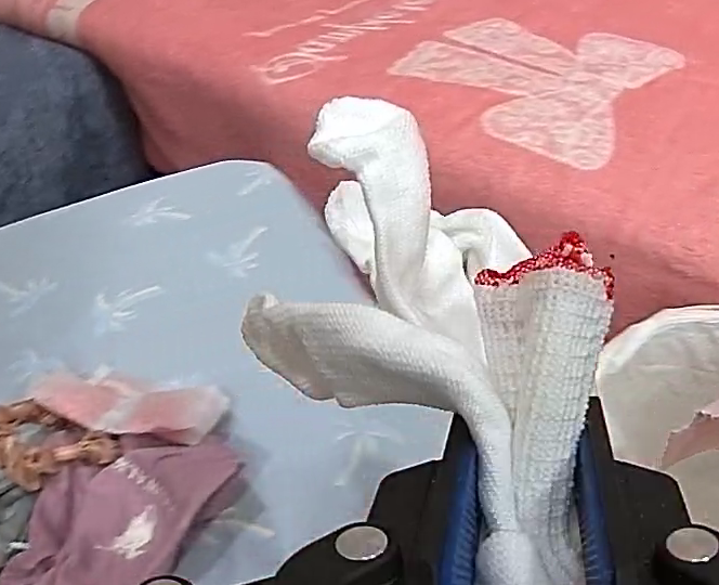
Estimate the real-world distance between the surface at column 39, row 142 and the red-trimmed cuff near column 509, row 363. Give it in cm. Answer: Estimated: 75.2 cm.
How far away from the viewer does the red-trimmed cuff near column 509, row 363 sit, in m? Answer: It's about 0.107 m away.
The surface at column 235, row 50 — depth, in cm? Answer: About 60.4 cm from the camera.
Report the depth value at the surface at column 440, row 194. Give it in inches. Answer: Roughly 19.5 in.
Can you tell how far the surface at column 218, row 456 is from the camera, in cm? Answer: Around 29.9 cm.
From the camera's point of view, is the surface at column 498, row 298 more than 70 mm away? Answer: Yes.
